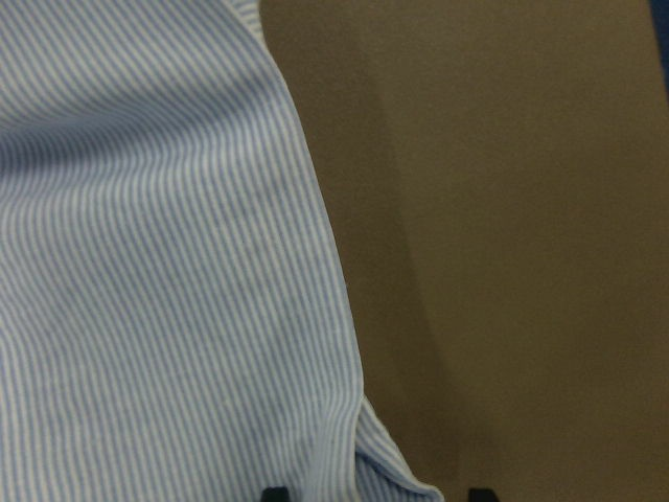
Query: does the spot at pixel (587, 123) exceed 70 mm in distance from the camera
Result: yes
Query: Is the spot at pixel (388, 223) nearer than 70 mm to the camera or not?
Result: no
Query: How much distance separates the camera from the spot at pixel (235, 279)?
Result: 142 mm
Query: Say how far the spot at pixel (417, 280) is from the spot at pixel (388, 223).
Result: 21 mm
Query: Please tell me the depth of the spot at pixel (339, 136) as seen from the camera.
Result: 150 mm
